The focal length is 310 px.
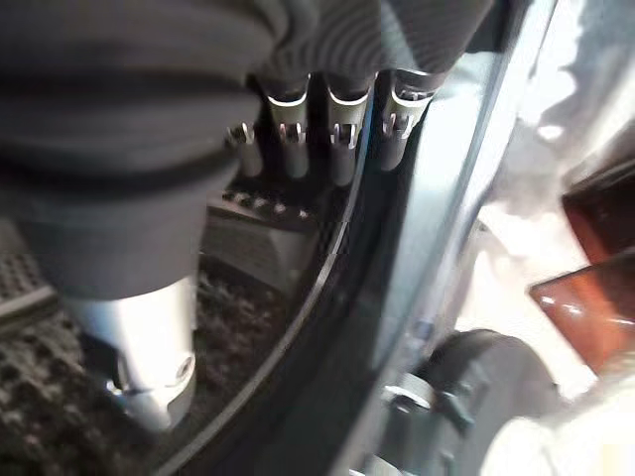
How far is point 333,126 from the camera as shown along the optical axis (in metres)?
0.121

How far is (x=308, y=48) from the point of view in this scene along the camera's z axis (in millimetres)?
69

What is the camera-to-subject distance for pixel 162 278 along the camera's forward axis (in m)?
0.071

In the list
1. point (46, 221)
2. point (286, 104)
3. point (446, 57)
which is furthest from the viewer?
point (286, 104)

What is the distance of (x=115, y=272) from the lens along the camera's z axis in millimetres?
65

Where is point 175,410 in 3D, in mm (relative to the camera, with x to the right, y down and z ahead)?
(-39, 49, 97)

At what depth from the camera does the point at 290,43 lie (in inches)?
2.62

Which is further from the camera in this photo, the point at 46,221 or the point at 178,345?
the point at 178,345

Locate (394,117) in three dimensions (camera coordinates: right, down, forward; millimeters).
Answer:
(34, -50, 116)

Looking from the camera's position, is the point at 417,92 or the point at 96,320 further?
the point at 417,92

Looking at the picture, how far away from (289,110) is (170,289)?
7.6 centimetres

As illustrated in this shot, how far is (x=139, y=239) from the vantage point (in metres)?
0.061

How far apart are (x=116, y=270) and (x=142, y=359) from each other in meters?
0.029

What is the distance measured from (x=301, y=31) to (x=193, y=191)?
0.039m

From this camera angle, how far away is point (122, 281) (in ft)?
0.220

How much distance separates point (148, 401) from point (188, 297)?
3.4 centimetres

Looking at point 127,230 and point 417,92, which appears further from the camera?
point 417,92

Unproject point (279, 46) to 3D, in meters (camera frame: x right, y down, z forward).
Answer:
(-0.005, -0.044, 0.066)

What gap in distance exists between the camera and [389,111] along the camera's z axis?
115mm

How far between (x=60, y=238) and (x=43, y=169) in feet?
0.043

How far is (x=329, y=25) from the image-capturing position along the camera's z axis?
64 mm

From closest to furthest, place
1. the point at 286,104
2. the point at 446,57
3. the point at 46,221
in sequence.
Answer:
the point at 46,221, the point at 446,57, the point at 286,104
